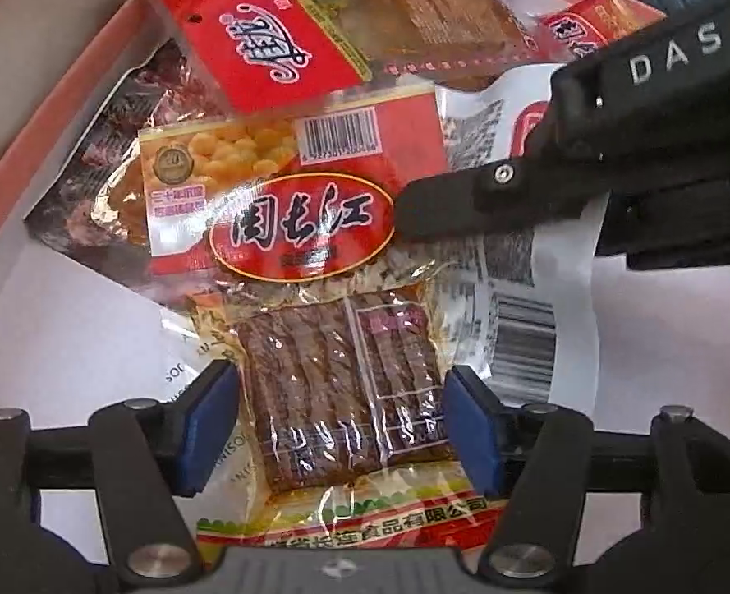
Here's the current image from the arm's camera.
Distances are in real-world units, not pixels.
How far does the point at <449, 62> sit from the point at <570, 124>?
approximately 10.2 cm
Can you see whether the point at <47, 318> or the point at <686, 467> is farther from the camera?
the point at <47, 318>
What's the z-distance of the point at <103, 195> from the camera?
approximately 17.1 cm
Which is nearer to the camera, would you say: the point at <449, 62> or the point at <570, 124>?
the point at <570, 124>
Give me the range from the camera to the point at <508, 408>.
approximately 11.1 cm
